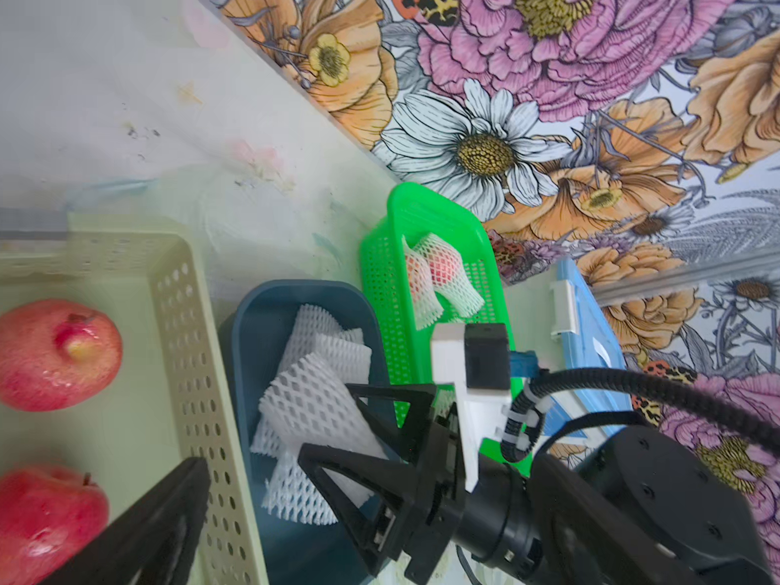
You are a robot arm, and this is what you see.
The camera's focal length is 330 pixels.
How far is the dark blue bin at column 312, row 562 displaced sideways from the gripper fingers, in inches? -> 2.2 to the left
Is the gripper going to be short of the dark blue bin even after moving 10 inches in the direction it points? -> Nope.
What's the distance to the smooth red apple at column 51, row 348 from the camera position, in inches? Just the number. -> 7.5
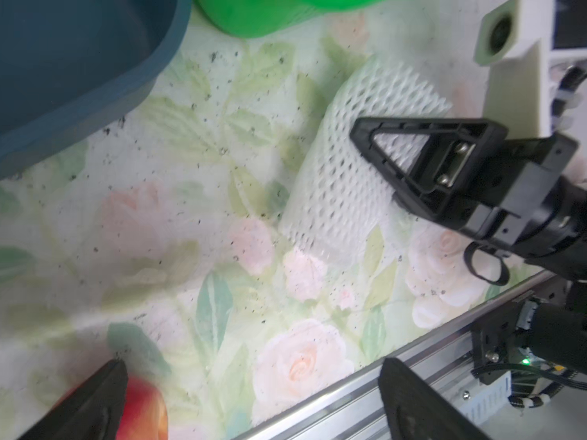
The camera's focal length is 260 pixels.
How far is the blue tub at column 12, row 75 displaced sideways from the gripper fingers, in inches? -> 4.9 to the left
Is the gripper going to be short of the blue tub even after moving 4.9 inches in the direction it points? -> Nope.
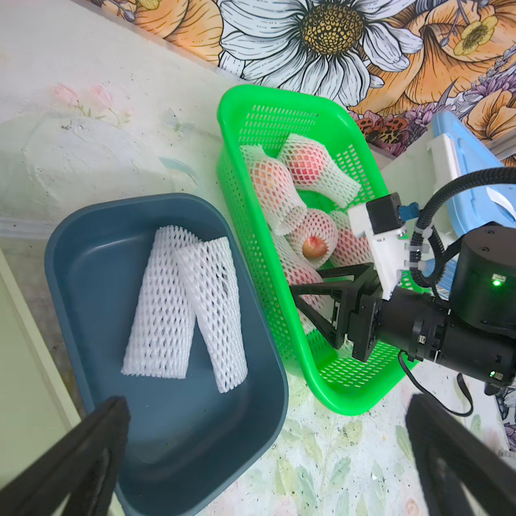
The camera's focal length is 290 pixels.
How far is the green basket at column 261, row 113 displaced sideways from the gripper fingers, in inches? -> 0.5 to the left
Is the gripper going to be short of the green basket even after moving 7 inches in the direction it points? -> Yep.
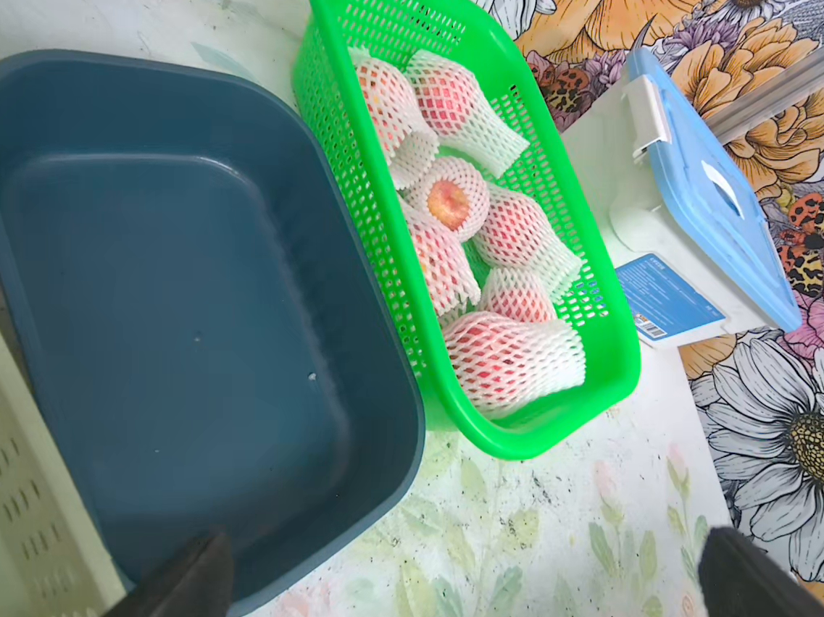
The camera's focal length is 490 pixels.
How far is the basket at column 383, row 10 displaced sideways from the gripper fingers, in inches? -> 3.0 to the left
Is the gripper going to be short of the blue tub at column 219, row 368 even after moving 10 inches in the direction it points? -> Nope.
